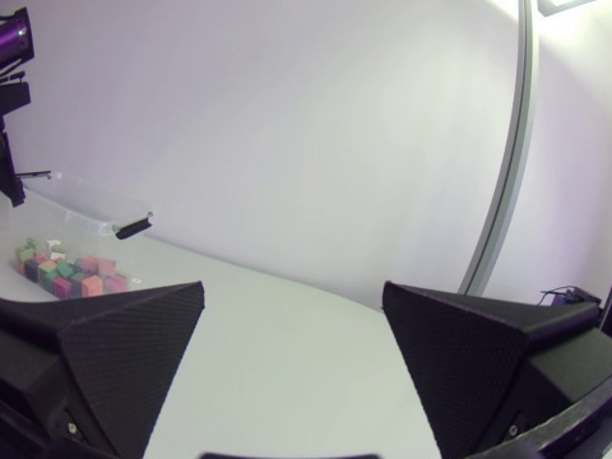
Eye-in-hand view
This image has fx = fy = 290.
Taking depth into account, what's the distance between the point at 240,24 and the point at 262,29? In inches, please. approximately 2.7 inches
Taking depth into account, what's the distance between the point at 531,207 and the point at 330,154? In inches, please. approximately 32.7 inches
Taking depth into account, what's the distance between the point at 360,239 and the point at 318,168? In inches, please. approximately 9.5 inches
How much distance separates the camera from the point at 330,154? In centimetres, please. approximately 78.6 centimetres
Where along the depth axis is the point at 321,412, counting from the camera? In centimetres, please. approximately 36.6 centimetres
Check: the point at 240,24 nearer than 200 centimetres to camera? yep
